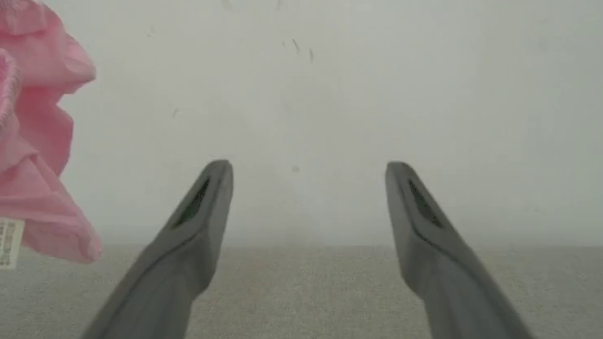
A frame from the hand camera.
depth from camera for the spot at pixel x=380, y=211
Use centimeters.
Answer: Roughly 55.0 cm
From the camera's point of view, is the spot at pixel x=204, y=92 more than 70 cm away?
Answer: No
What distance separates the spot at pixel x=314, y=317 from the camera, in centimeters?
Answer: Roughly 34.1 cm
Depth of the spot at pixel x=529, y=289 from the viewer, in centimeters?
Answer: Roughly 36.8 cm
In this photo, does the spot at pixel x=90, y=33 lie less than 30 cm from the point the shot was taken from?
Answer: No
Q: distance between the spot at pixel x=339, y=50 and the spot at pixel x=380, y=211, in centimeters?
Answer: Roughly 22.4 cm
